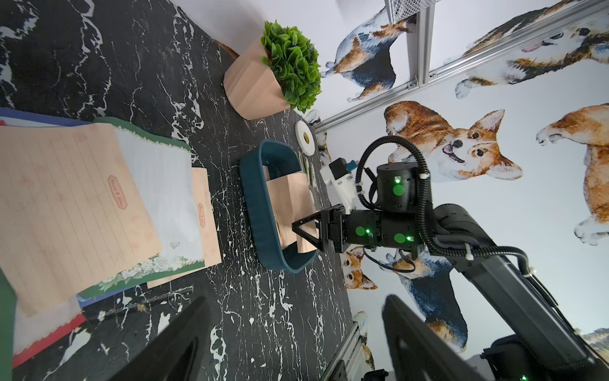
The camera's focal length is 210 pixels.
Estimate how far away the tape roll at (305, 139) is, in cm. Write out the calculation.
True span ≈ 11.9 cm
Opposite edges: (298, 121), (312, 154)
Span in pixels = √((312 − 298)² + (154 − 121)²) = 36 px
Depth = focal length × true span / span in pixels = 210 × 11.9 / 36 = 69.4 cm
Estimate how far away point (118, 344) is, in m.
0.201
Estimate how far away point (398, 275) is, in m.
0.729
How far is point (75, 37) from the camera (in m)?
0.232
